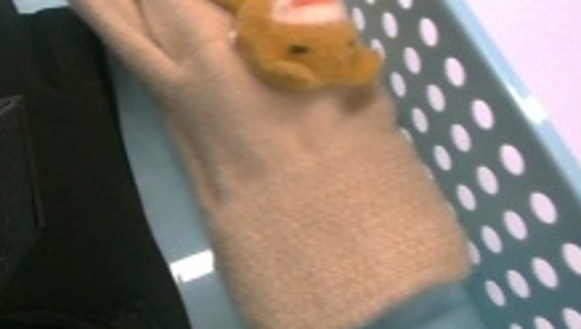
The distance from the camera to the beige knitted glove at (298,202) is 17.6 centimetres.
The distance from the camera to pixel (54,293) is 16.5 centimetres.
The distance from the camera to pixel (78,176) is 18.2 centimetres.
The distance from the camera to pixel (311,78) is 17.0 centimetres.
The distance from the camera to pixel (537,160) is 15.2 centimetres.
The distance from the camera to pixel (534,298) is 17.3 centimetres.
